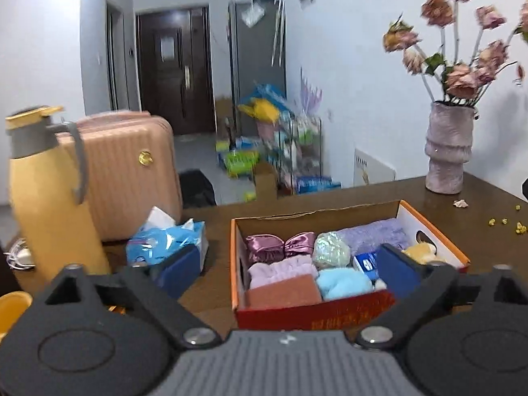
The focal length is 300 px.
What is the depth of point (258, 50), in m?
2.90
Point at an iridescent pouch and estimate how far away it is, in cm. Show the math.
Location: (331, 251)
Edges: (313, 252), (350, 248)
Apparent size = sqrt((350 - 313)**2 + (252 - 248)**2) = 37 px
True size ~ 5.8 cm
Distance = focal length * true size / apparent size = 300 * 5.8 / 37 = 47.0 cm
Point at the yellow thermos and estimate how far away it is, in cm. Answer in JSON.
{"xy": [52, 203], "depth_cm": 33.9}
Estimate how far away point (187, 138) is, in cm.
460.4
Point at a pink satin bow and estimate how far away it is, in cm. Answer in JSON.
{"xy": [279, 245], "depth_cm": 47.9}
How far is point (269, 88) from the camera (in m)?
2.71
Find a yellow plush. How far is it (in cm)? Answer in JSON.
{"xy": [421, 251], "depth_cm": 42.7}
